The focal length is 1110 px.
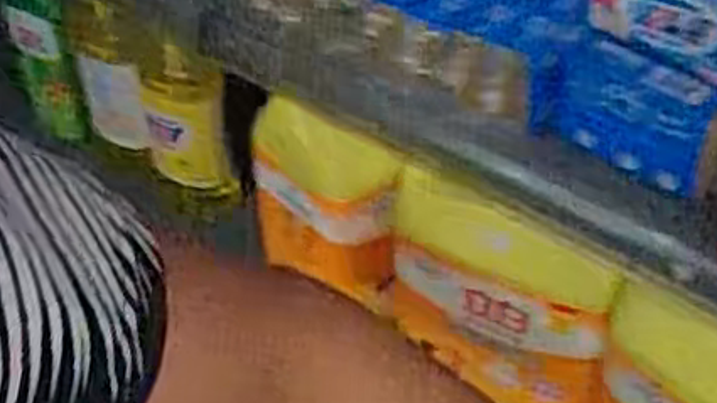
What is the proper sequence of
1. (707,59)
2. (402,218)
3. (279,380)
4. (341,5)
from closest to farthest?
(279,380)
(707,59)
(341,5)
(402,218)

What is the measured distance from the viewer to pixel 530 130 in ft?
2.405

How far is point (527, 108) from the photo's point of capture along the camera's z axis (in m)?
0.728

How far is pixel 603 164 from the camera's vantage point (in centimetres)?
70.7

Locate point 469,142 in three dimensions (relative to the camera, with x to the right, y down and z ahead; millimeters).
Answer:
(76, -40, 756)

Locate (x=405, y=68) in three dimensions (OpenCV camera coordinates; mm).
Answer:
(33, -91, 758)

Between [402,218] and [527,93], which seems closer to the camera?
[527,93]

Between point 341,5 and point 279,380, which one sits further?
point 341,5

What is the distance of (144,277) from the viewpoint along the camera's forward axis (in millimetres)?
283

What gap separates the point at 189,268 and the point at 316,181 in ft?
1.998

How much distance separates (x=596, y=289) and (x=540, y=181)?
11.1cm

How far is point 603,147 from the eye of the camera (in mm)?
704

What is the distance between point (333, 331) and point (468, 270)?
0.514 metres

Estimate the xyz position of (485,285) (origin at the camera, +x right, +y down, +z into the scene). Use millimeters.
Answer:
(98, 65, 857)

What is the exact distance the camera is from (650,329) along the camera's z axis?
77.8 cm

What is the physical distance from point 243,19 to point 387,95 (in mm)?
163

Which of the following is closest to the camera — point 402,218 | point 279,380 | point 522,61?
point 279,380

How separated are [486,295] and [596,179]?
0.589ft

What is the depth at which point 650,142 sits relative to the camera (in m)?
0.676

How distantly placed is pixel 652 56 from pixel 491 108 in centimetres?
11.9

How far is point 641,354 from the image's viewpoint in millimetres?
786

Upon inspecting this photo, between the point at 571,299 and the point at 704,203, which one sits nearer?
the point at 704,203

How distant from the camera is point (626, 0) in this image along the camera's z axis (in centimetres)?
67.8
